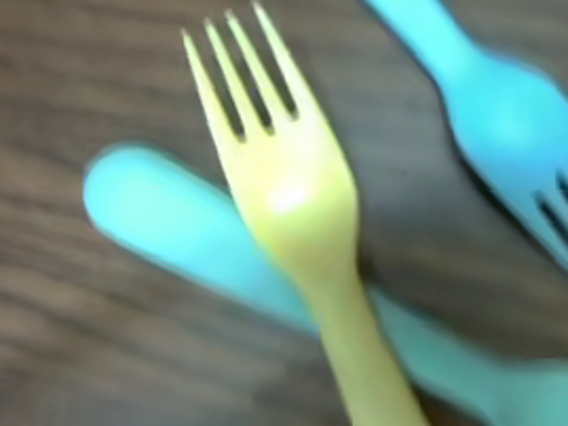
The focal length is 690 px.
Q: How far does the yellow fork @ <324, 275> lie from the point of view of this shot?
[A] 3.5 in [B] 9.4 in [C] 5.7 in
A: C
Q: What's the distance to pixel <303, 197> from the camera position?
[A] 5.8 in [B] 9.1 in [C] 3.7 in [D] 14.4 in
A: A
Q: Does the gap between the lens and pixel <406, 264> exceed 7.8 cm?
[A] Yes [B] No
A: A
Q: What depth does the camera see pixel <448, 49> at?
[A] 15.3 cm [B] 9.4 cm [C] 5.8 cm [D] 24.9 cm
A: A
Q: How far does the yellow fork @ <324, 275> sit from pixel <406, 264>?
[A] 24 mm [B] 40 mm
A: A
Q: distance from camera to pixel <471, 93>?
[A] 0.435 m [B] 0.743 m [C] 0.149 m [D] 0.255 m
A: C
